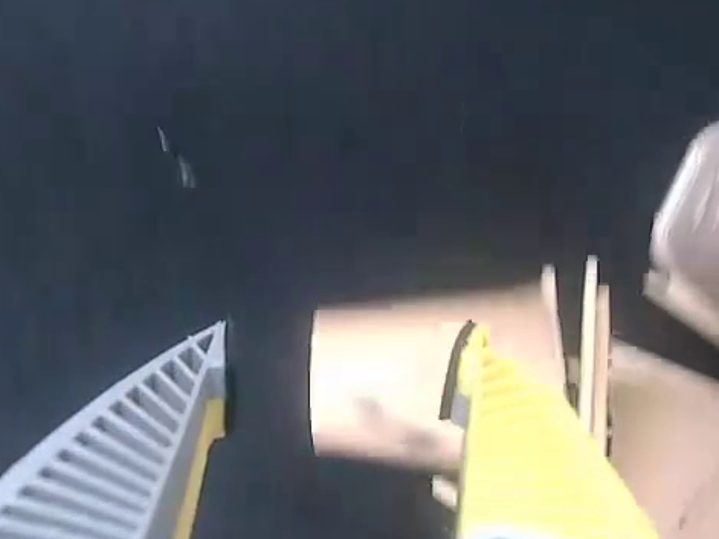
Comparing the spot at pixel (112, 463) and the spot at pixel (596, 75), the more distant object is the spot at pixel (596, 75).
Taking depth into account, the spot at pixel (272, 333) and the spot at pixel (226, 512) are 7.7 cm apart.
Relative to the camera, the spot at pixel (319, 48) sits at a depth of 29.8 cm.
